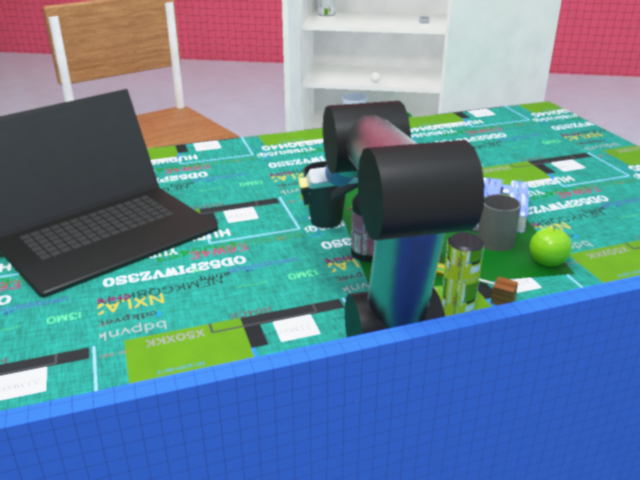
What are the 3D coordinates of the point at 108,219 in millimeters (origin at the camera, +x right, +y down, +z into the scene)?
(-412, -40, 1280)

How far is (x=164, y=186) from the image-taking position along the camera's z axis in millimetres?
1439

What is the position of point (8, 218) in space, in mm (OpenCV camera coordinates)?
(-583, -40, 1228)

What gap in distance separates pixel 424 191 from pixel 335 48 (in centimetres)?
188.4

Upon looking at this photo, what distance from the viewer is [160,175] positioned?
1.490 metres

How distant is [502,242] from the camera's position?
119.0cm

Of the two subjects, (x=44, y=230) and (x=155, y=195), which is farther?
(x=155, y=195)

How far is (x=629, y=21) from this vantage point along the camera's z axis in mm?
4144

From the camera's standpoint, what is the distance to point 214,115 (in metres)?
3.653

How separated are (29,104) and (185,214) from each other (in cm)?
298.8

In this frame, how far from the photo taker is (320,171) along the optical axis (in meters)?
1.017

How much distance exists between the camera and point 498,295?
41.10 inches

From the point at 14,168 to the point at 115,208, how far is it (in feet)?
0.648

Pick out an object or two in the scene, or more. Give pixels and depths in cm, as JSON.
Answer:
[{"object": "laptop", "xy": [84, 194], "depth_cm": 131.4}, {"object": "can", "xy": [461, 273], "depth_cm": 96.8}]

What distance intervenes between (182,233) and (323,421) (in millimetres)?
695

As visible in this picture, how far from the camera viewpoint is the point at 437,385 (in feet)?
2.110

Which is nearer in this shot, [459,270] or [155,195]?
[459,270]

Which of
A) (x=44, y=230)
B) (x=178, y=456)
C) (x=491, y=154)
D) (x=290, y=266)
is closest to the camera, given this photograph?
(x=178, y=456)
